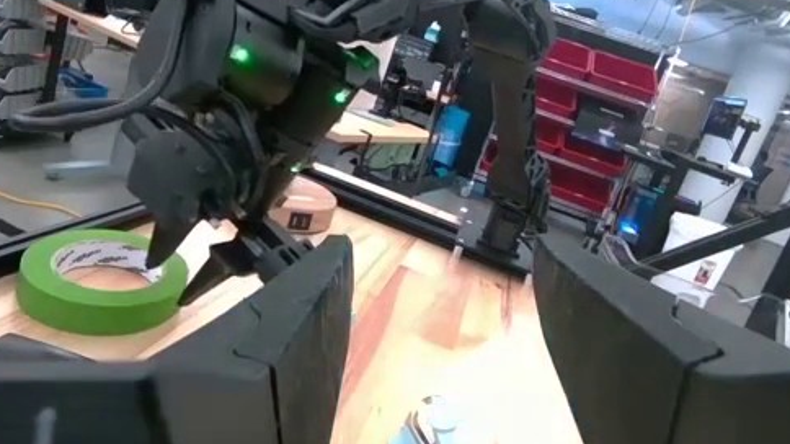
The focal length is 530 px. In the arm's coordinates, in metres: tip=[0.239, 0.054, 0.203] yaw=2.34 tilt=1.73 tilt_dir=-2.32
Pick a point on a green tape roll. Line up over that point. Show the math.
Green tape roll: at (85, 310)
Going straight down, the gripper lands: below the picture
Offset right in the picture ≈ -0.176 m
Offset up in the picture ≈ 0.238 m
Picture right, in the arm's axes = (cos(yaw), sin(yaw)) = (cos(2.34), sin(2.34)) = (-0.696, 0.718)
Picture up, in the arm's axes = (-sin(yaw), cos(yaw)) = (-0.718, -0.696)
Move = offset right * picture right + offset up * picture up = -0.176 * (-0.696, 0.718) + 0.238 * (-0.718, -0.696) = (-0.048, -0.292) m
Target = tip + move = (0.239, 0.054) + (-0.048, -0.292) = (0.191, -0.238) m
Length of the move = sqrt((-0.048)^2 + (-0.292)^2) = 0.296 m
Lined up before moving (within 0.02 m)? 0.296 >= 0.02, so no
